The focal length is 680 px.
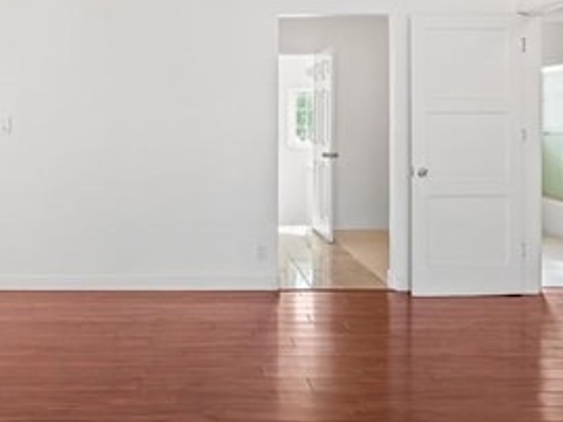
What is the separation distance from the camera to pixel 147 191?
531 centimetres

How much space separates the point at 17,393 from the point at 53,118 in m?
2.53

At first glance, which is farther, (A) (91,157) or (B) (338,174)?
(B) (338,174)

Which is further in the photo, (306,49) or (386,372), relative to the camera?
(306,49)

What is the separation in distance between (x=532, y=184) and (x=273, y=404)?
3.21 m

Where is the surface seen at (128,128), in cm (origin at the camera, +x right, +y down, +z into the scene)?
(-121, -65, 524)

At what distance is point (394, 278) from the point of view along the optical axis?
5.71 metres

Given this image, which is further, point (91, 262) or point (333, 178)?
point (333, 178)

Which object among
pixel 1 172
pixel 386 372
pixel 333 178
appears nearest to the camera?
pixel 386 372

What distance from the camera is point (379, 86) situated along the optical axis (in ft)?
28.1

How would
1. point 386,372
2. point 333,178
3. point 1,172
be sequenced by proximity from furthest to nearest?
point 333,178
point 1,172
point 386,372

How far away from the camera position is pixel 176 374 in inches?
143

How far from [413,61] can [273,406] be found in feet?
10.0

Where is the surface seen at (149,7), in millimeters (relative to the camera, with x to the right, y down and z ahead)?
(-1033, -1608, 5137)

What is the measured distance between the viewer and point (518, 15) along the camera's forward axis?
5.46 meters

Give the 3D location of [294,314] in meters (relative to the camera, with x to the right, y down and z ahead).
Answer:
(0.05, 0.69, 4.86)

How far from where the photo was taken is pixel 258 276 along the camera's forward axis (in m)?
5.51

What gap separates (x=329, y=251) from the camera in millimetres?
7288

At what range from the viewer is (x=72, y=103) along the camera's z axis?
513 cm

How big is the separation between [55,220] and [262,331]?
6.36 feet

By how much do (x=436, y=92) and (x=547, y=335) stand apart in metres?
1.85

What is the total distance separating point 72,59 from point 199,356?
8.53ft

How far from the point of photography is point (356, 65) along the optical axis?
850cm
